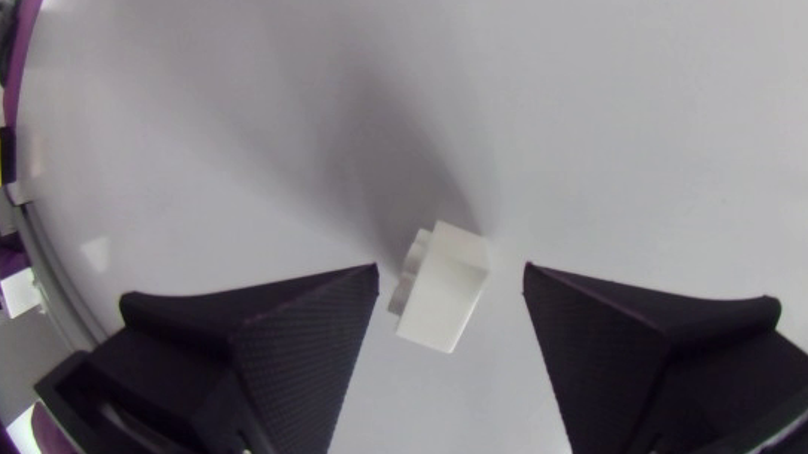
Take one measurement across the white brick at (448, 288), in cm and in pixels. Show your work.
Physical span ≈ 2.5 cm
Opposite edges: (401, 272), (478, 299)
Span in pixels = √((478 - 401)² + (299 - 272)²) = 82 px
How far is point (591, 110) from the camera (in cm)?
11.5
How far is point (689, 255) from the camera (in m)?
0.121
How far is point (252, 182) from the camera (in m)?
0.124
